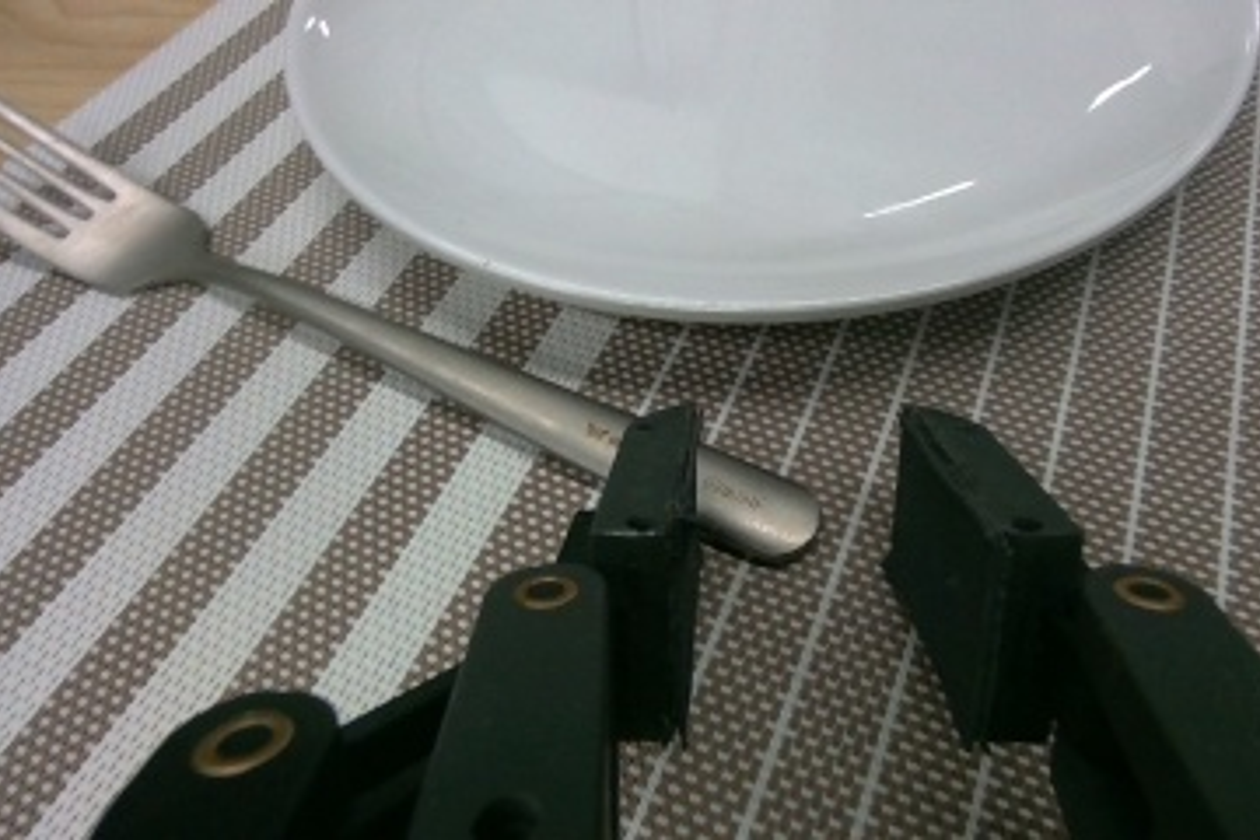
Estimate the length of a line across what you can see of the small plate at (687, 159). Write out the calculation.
Actual size ≈ 14.9 cm
Opposite edges: (323, 161), (1195, 161)
Apparent size = 1195 − 323 = 872 px
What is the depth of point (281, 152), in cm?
16.7
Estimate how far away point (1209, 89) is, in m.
0.137
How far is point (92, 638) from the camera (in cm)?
11.0
